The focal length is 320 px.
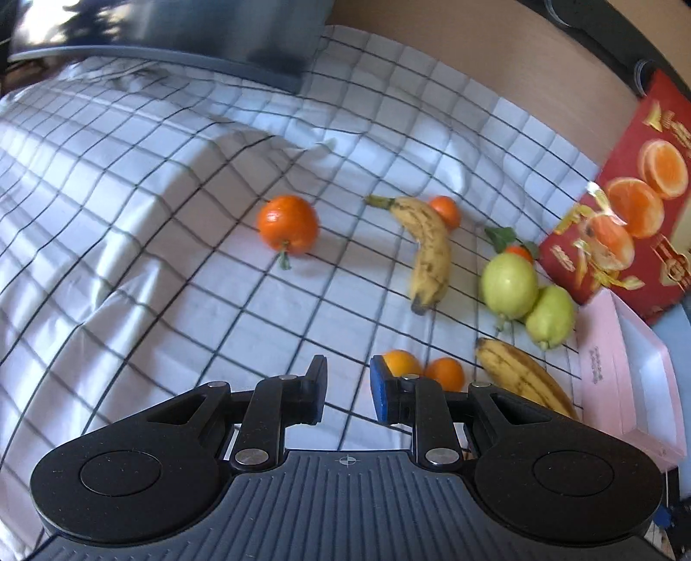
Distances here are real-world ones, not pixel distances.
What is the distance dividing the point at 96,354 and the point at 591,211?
1.722 feet

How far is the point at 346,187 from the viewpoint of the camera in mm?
354

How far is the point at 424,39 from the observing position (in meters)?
0.319

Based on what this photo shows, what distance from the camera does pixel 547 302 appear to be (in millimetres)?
275

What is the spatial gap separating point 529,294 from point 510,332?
0.159 ft

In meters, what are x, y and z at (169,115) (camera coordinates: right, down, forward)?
(-0.183, -0.177, 0.265)

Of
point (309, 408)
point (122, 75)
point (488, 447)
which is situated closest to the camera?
point (488, 447)

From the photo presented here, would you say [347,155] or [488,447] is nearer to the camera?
[488,447]

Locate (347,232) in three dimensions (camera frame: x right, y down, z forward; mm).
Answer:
(1, -50, 309)

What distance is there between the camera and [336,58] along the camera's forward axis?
1.116ft

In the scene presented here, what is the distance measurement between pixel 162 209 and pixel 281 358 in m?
0.150

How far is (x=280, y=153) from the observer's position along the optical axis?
0.329m

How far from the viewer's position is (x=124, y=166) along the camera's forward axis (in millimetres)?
223

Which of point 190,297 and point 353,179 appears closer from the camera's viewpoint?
point 190,297

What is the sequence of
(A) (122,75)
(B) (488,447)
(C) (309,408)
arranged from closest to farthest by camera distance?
1. (B) (488,447)
2. (C) (309,408)
3. (A) (122,75)

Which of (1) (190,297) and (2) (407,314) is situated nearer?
(1) (190,297)

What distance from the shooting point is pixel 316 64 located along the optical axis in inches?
13.28

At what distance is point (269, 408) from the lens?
0.079m

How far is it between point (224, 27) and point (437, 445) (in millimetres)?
390

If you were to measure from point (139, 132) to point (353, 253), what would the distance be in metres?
0.249

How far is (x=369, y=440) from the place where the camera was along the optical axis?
0.190 m

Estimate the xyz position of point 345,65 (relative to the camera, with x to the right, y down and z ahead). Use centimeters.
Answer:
(-0.1, -27.3, 33.6)

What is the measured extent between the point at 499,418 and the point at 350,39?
446 millimetres
